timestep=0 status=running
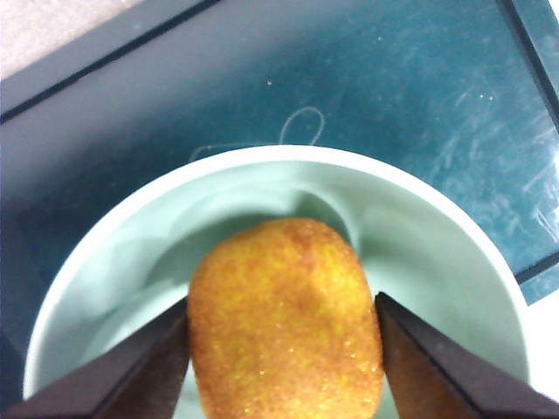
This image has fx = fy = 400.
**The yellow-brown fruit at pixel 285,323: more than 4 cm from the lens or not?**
yes

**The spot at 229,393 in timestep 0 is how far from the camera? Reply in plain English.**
It's about 10.0 cm away.

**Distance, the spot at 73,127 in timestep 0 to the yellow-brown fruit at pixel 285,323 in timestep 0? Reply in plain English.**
Roughly 10.5 cm in a straight line.

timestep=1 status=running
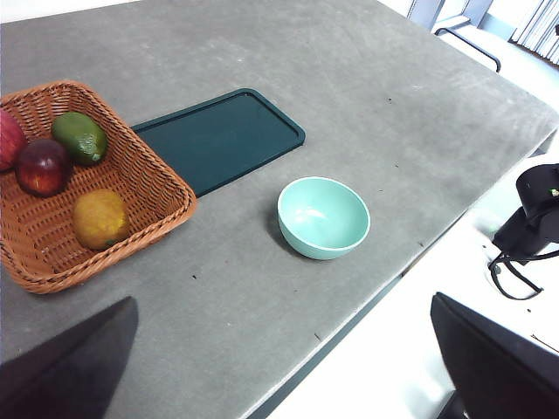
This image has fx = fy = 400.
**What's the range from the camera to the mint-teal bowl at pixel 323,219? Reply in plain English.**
It's roughly 54.5 cm from the lens.

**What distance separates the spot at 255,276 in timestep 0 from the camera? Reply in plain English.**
The camera is 10.5 cm from the spot at 255,276 in timestep 0.

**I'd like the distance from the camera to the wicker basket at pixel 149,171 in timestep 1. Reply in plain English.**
It's 49.0 cm away.

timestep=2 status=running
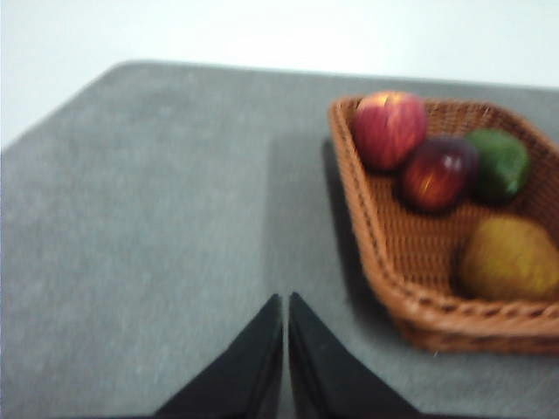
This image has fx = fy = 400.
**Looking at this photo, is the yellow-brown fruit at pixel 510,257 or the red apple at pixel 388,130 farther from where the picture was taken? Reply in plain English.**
The red apple is more distant.

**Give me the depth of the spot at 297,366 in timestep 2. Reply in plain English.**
Maybe 10.1 cm.

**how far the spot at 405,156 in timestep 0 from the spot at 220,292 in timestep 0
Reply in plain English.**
Best guess: 8.8 cm.

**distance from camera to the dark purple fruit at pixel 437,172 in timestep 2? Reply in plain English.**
Roughly 30.8 cm.

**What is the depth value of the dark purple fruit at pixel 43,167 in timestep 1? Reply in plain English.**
Its depth is about 45.0 cm.

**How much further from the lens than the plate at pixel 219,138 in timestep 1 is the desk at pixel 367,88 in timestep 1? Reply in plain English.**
Looks like 18.9 cm.

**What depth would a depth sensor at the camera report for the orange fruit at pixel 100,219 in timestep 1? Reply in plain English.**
42.7 cm or so.

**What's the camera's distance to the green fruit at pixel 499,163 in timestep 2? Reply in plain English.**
Somewhere near 32.8 cm.

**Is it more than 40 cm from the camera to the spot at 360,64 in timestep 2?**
yes

